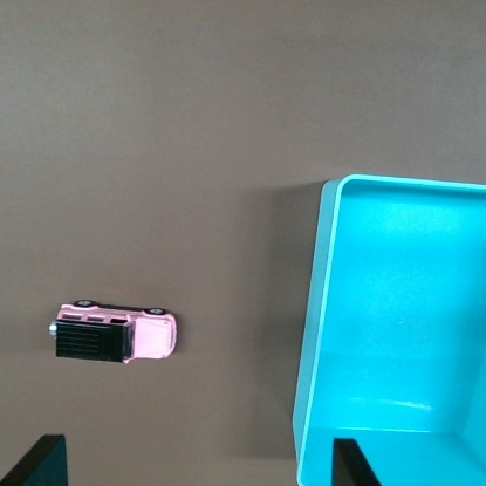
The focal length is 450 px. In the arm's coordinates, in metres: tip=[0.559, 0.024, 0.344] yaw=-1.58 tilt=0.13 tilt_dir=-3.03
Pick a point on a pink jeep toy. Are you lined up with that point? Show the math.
Pink jeep toy: at (91, 330)
Where the gripper would land: (215, 259)
Gap right in the image ≈ -0.124 m
Gap up in the image ≈ -0.060 m
Image right, in the arm's axes = (cos(yaw), sin(yaw)) = (cos(-1.58), sin(-1.58)) = (-0.009, -1.000)
Image up, in the arm's axes = (-sin(yaw), cos(yaw)) = (1.000, -0.009)
Move = gap right × image right + gap up × image up = -0.124 × (-0.009, -1.000) + (-0.060) × (1.000, -0.009) = (-0.059, 0.125) m
New position = tip + move = (0.559, 0.024) + (-0.059, 0.125) = (0.500, 0.149) m
Length of the move = √((-0.059)² + 0.125²) = 0.138 m
Lined up (within 0.02 m)? 0.138 ≥ 0.02, so no
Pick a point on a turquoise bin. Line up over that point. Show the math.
Turquoise bin: at (445, 292)
Where the gripper would land: (215, 259)
Gap right in the image ≈ 0.263 m
Gap up in the image ≈ -0.041 m
Image right, in the arm's axes = (cos(yaw), sin(yaw)) = (cos(-1.58), sin(-1.58)) = (-0.009, -1.000)
Image up, in the arm's axes = (-sin(yaw), cos(yaw)) = (1.000, -0.009)
Move = gap right × image right + gap up × image up = 0.263 × (-0.009, -1.000) + (-0.041) × (1.000, -0.009) = (-0.043, -0.263) m
New position = tip + move = (0.559, 0.024) + (-0.043, -0.263) = (0.516, -0.239) m
Length of the move = √((-0.043)² + (-0.263)²) = 0.266 m
Lined up to begin with (within 0.02 m)? 0.266 ≥ 0.02, so no
